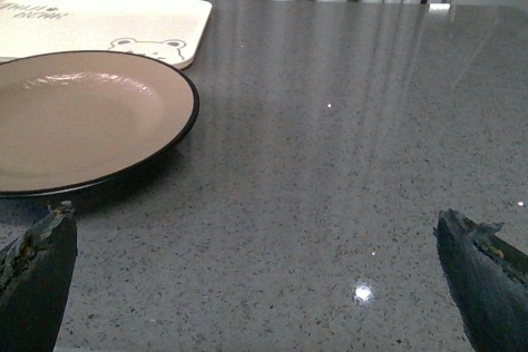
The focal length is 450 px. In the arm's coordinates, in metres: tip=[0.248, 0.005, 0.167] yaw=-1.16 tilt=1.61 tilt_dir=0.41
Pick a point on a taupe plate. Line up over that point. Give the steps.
Taupe plate: pixel (50, 123)
Going straight down, the gripper lands: below the picture
Error right in the picture ~ -0.152 m
Error up in the picture ~ 0.266 m
Picture right, in the arm's axes = (cos(yaw), sin(yaw)) = (cos(-1.16), sin(-1.16)) = (0.399, -0.917)
Picture up, in the arm's axes = (-sin(yaw), cos(yaw)) = (0.917, 0.399)
Move = error right * picture right + error up * picture up = -0.152 * (0.399, -0.917) + 0.266 * (0.917, 0.399) = (0.183, 0.246) m
New position = tip + move = (0.248, 0.005) + (0.183, 0.246) = (0.431, 0.251) m
Distance to move = sqrt(0.183**2 + 0.246**2) = 0.307 m
Lined up to begin with (within 0.02 m)? 0.307 >= 0.02, so no
